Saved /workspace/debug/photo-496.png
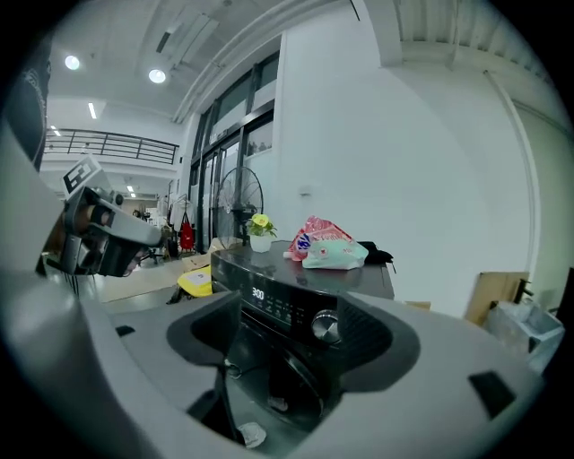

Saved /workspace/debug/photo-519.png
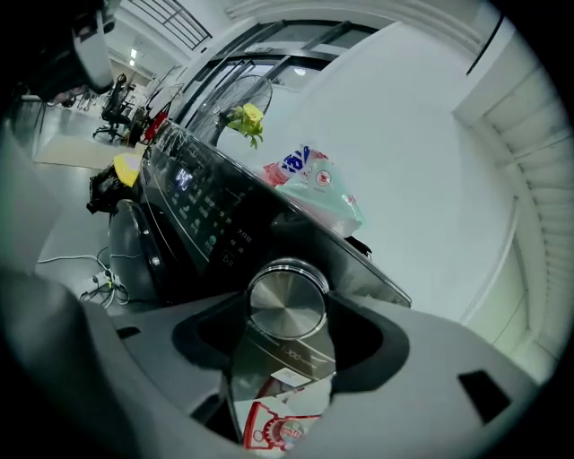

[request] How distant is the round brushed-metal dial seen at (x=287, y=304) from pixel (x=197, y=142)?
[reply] about 210 millimeters
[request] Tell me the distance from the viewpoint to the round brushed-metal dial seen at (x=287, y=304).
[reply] about 90 millimeters
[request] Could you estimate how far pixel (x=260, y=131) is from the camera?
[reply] about 334 millimeters
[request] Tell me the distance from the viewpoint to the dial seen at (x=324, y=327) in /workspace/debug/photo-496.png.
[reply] about 205 millimeters
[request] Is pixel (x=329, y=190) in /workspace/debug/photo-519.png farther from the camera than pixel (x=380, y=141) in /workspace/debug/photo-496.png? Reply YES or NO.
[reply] NO
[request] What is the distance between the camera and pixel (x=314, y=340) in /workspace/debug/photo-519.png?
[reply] about 104 millimeters
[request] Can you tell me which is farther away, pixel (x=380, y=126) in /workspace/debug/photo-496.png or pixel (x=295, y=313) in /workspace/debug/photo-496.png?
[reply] pixel (x=380, y=126) in /workspace/debug/photo-496.png
